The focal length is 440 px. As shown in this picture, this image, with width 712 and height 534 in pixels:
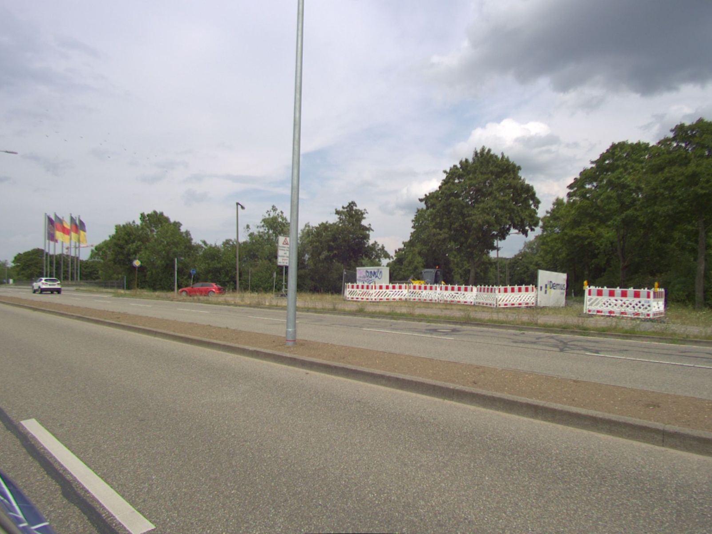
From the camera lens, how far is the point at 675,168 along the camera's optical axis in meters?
27.6

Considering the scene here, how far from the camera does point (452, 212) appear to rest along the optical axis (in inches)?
1693

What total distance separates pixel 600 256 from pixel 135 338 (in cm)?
4572

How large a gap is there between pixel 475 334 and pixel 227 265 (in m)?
43.3

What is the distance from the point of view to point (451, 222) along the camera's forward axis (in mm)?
41442

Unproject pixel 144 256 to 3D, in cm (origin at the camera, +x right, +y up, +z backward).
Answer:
(-2444, 120, -5134)

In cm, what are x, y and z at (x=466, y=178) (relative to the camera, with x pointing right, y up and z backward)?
(1055, 821, -4239)

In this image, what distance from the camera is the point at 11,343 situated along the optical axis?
33.7 feet

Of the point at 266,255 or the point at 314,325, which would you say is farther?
the point at 266,255

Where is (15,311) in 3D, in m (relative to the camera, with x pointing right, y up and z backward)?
(-15.96, -2.05, -20.83)

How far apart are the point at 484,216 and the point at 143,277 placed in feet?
139

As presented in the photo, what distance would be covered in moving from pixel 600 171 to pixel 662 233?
27.7 feet

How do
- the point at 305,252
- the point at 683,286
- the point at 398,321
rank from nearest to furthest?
the point at 398,321
the point at 683,286
the point at 305,252

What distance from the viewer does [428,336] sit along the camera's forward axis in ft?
37.8

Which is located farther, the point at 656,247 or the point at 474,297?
the point at 656,247

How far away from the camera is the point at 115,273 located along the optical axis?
61.3 meters

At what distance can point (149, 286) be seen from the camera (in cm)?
5529

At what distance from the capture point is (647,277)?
35.8 meters

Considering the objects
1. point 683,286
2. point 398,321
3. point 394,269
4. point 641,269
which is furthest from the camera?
point 394,269

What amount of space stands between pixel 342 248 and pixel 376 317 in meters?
28.1

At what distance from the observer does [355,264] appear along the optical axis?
51.2 metres

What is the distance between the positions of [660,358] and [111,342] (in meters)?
11.5

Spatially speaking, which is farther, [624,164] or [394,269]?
[394,269]
